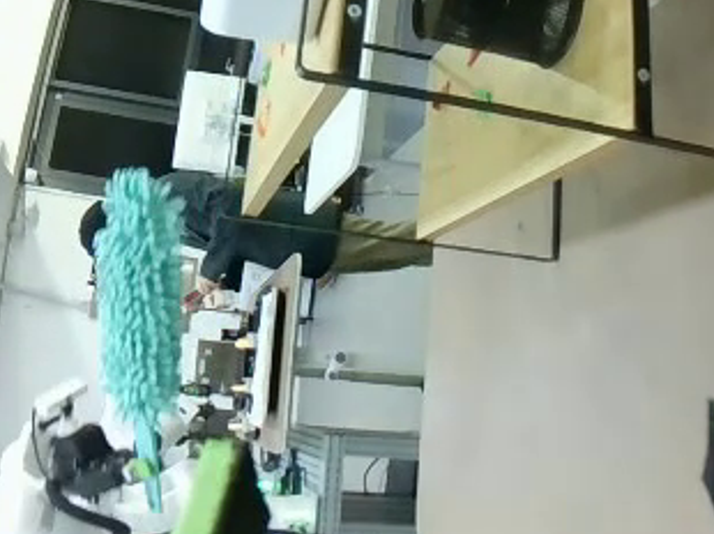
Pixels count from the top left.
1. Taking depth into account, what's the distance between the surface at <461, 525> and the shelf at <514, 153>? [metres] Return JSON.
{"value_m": 0.600}
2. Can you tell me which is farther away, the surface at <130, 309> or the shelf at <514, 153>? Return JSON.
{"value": "surface at <130, 309>"}
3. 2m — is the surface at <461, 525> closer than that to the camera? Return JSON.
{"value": true}
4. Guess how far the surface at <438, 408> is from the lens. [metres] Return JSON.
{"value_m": 1.175}
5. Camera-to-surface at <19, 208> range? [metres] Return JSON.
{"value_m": 5.393}
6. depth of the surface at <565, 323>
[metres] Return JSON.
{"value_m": 0.837}
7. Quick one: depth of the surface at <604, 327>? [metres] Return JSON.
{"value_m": 0.764}
